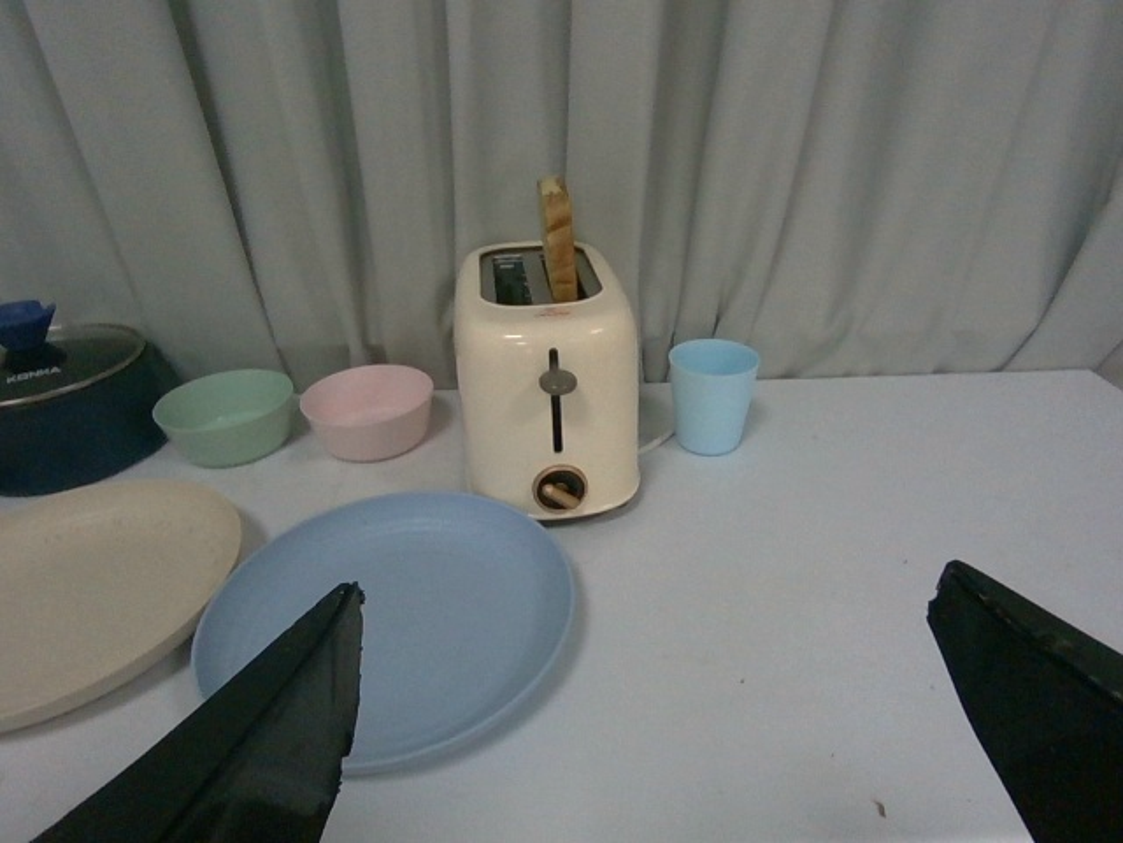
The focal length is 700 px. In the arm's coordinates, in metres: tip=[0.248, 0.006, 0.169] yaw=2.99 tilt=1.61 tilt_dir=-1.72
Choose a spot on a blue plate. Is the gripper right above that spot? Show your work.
Blue plate: pixel (465, 580)
Spot straight below the gripper: below the picture
Gap right in the picture ≈ -0.083 m
Gap up in the picture ≈ 0.298 m
Picture right, in the arm's axes = (cos(yaw), sin(yaw)) = (cos(2.99), sin(2.99)) = (-0.989, 0.151)
Picture up, in the arm's axes = (-sin(yaw), cos(yaw)) = (-0.151, -0.989)
Move = gap right · picture right + gap up · picture up = -0.083 · (-0.989, 0.151) + 0.298 · (-0.151, -0.989) = (0.037, -0.307) m
New position = tip + move = (0.248, 0.006) + (0.037, -0.307) = (0.285, -0.301) m
Length of the move = √(0.037² + (-0.307)²) = 0.309 m
Lined up (within 0.02 m)? 0.309 ≥ 0.02, so no
